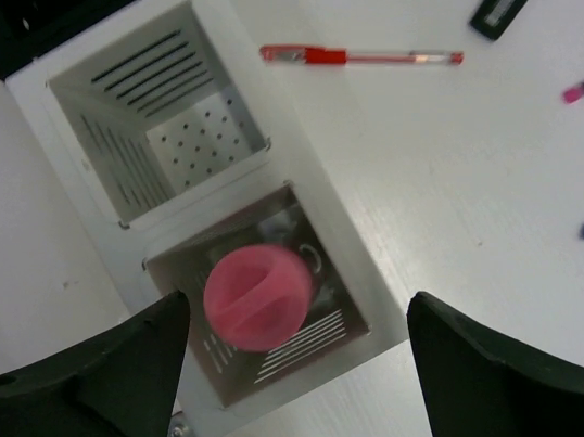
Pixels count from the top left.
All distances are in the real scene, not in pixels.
the spot at pixel column 5, row 303 → the spot at pixel column 343, row 31 length: 323 mm.
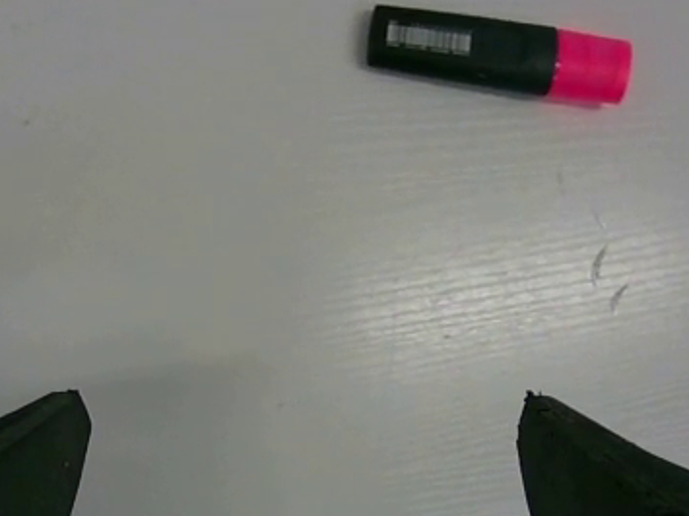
the spot at pixel column 398, row 278 → the spot at pixel column 107, row 297 length: 112 mm.
